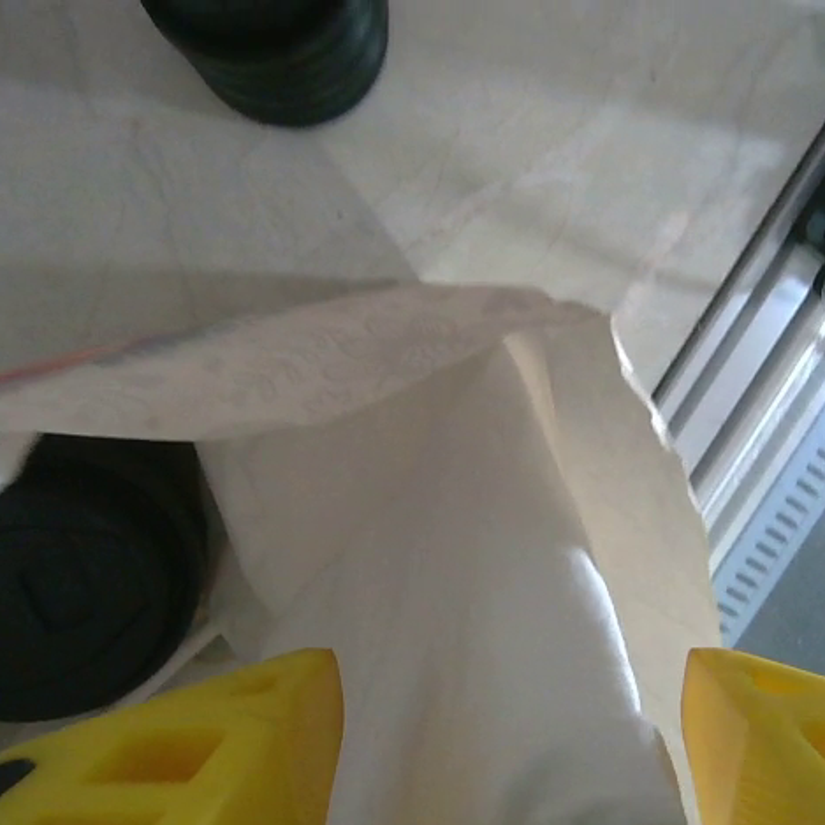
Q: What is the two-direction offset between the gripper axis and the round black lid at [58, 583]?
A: Go 12.9 cm to the left and 5.5 cm down.
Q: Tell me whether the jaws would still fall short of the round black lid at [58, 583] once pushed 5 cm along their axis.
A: Yep.
